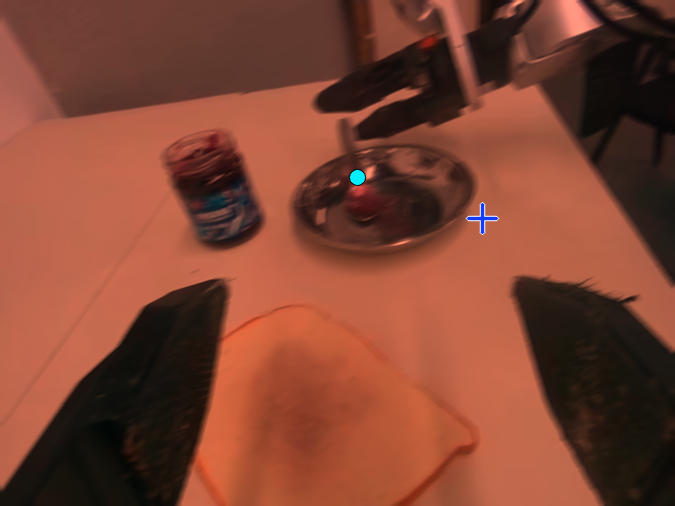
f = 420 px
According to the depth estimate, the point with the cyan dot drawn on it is 356 mm from the camera.
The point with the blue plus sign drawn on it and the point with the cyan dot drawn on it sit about 109 mm from each other.
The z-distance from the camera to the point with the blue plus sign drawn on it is 313 mm.
